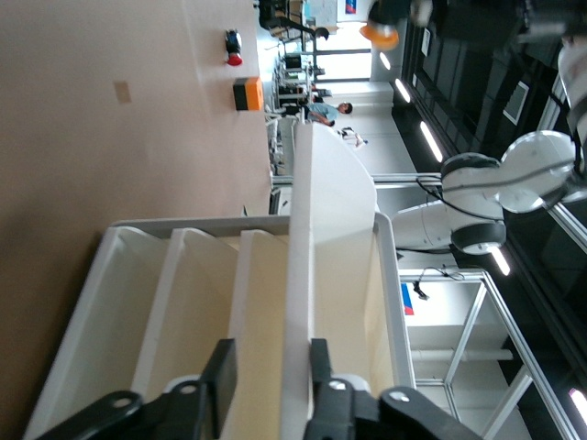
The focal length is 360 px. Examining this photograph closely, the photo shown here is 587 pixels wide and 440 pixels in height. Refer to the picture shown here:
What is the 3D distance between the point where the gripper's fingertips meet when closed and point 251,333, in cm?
14.9

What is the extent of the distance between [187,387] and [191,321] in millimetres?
228

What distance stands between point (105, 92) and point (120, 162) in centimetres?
7.5

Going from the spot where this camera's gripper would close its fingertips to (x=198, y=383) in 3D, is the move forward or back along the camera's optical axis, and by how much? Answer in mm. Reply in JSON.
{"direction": "back", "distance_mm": 44}

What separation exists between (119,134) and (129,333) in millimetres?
219

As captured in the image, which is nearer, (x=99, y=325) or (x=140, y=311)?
(x=99, y=325)

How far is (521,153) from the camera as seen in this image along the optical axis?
0.584 metres

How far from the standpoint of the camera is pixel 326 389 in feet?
0.381

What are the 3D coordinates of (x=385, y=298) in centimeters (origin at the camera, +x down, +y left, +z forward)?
(6.3, -7.6, 30.1)

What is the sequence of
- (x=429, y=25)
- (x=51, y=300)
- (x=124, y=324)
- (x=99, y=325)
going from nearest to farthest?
(x=51, y=300) → (x=99, y=325) → (x=124, y=324) → (x=429, y=25)

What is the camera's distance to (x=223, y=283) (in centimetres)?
37.5

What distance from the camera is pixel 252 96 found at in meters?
0.938

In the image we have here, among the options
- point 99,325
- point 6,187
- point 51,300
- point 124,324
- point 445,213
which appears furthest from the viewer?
point 445,213

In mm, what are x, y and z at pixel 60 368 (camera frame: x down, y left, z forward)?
(113, 185, 276)

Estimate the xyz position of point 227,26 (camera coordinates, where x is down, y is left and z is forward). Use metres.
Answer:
(-0.514, 0.178, 0.917)

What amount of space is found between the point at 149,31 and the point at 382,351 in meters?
0.492

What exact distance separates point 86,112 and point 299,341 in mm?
319

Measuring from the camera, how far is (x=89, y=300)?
12.18 inches

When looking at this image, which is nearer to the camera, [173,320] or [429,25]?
[173,320]

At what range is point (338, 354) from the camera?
0.362 meters

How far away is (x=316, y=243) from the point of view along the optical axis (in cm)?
33.5

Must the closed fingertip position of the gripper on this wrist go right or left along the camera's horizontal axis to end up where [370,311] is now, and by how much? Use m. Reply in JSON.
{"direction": "right", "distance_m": 0.083}

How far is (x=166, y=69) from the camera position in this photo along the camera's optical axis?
53.2cm

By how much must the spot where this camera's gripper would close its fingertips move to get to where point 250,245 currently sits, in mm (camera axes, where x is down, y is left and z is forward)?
(-42, 32, 168)

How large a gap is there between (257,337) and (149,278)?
13.7 cm

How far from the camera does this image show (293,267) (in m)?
0.184

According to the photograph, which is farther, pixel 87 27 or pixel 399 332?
pixel 87 27
